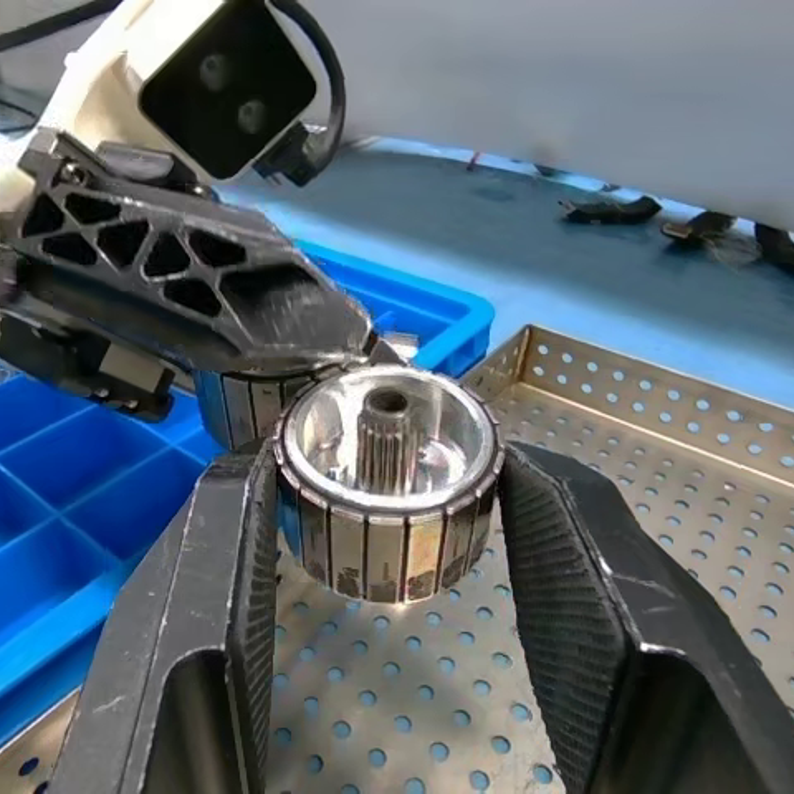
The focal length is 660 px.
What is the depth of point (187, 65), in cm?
15.0
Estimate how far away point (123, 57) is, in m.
0.15
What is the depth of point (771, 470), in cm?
32.5
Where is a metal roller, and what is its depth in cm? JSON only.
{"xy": [389, 450], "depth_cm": 9.1}
